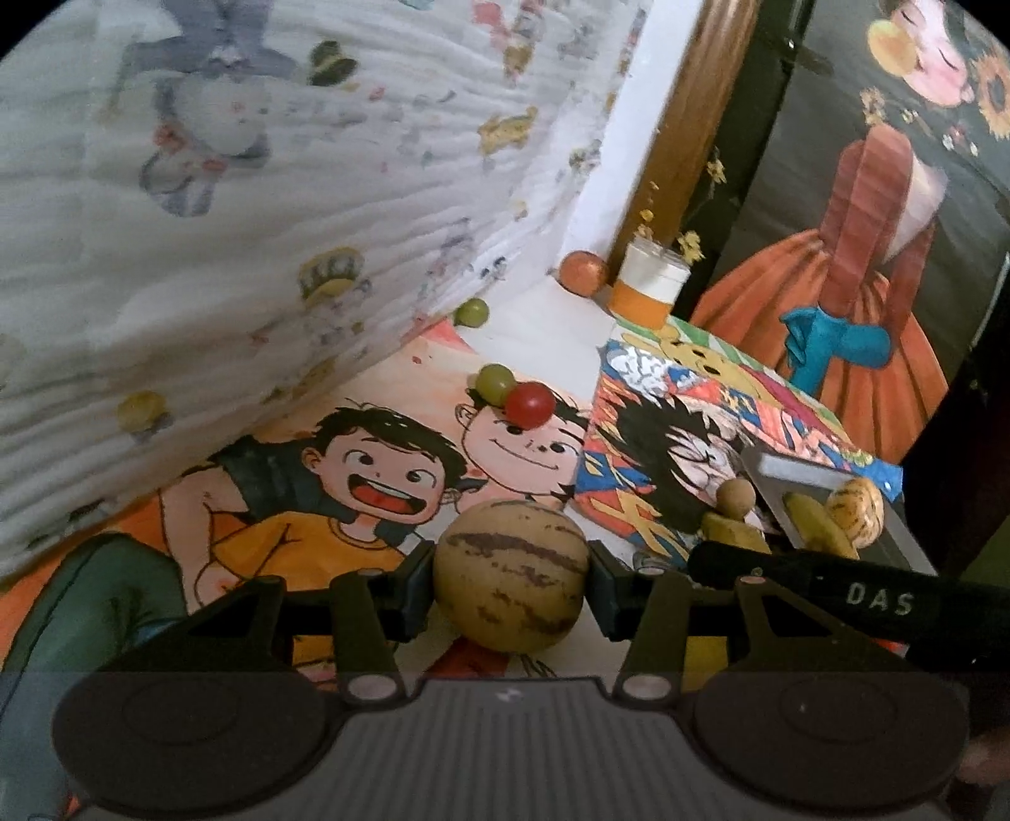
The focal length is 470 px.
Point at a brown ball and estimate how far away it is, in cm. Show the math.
Location: (510, 568)
Endpoints: (433, 564), (583, 587)
Size in pixels = sqrt((583 - 433)**2 + (587 - 564)**2) = 152 px
Physical size ~ 4.2 cm
Distance from the camera = focal length * physical size / size in pixels = 470 * 4.2 / 152 = 13.0 cm
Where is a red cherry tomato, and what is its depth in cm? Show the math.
Location: (531, 403)
Endpoints: (507, 393), (551, 415)
Size in pixels = sqrt((551 - 507)**2 + (415 - 393)**2) = 49 px
Physical size ~ 2.9 cm
Distance from the camera = focal length * physical size / size in pixels = 470 * 2.9 / 49 = 27.8 cm
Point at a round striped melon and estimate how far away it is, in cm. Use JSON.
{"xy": [853, 506], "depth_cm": 26.7}
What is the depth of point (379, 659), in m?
0.067
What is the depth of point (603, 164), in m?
0.567
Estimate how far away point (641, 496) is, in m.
0.262
